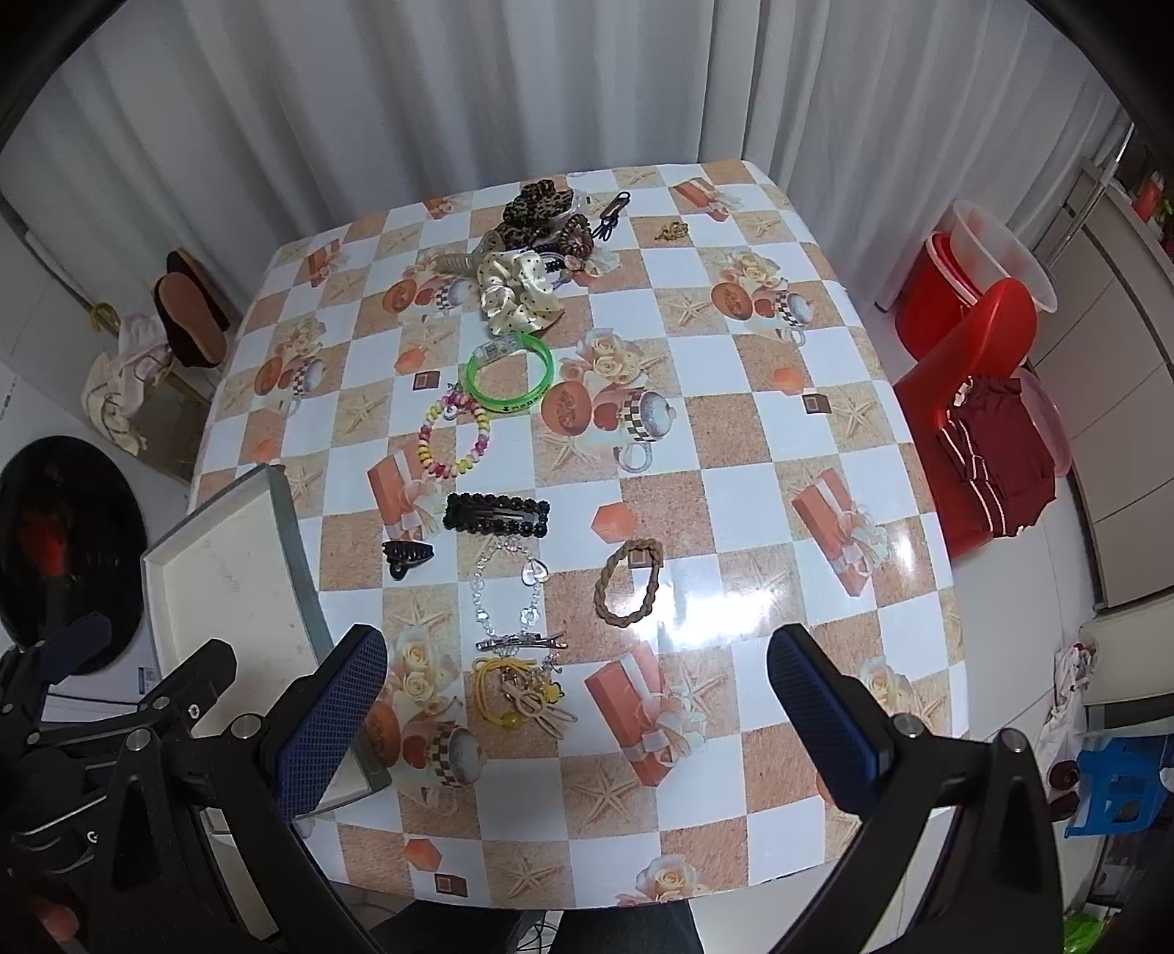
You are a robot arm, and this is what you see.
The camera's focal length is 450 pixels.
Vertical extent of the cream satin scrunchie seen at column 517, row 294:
6.2 cm.
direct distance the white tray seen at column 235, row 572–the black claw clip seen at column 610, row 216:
54.7 cm.
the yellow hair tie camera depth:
30.4 cm.
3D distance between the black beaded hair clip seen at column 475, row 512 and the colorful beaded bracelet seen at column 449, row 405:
10.2 cm.
